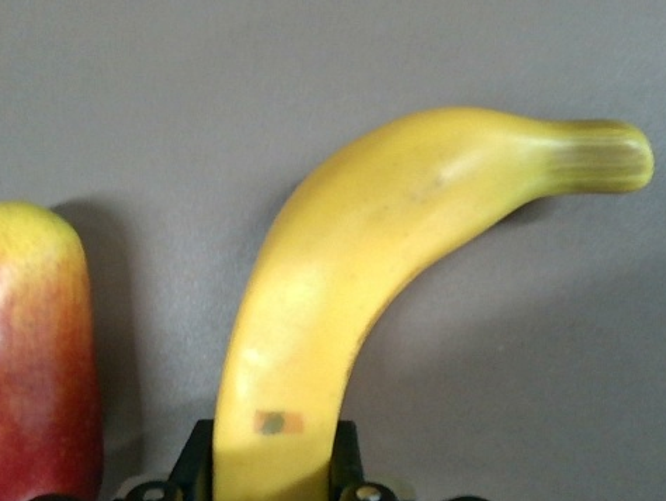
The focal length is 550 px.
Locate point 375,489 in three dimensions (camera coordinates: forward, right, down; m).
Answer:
(0.119, 0.009, 0.053)

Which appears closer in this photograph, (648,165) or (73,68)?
(648,165)

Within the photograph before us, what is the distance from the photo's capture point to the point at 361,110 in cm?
17.0

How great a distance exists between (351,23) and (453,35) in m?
0.031

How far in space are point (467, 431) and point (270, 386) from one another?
0.072 meters

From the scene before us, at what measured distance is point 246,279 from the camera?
173 mm

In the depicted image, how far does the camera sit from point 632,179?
0.139m

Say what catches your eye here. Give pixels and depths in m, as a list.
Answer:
- banana (332, 289): 0.129 m

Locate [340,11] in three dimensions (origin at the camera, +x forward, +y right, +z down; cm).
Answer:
(17.0, 0.2, -7.4)

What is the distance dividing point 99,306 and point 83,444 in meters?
0.048

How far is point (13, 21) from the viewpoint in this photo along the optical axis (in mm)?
180

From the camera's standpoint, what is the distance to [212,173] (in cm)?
17.4

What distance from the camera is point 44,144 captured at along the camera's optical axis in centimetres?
17.9

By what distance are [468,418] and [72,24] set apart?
0.592 feet

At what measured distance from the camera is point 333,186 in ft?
0.440

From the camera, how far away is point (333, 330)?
5.10 inches

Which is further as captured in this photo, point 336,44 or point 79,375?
point 336,44
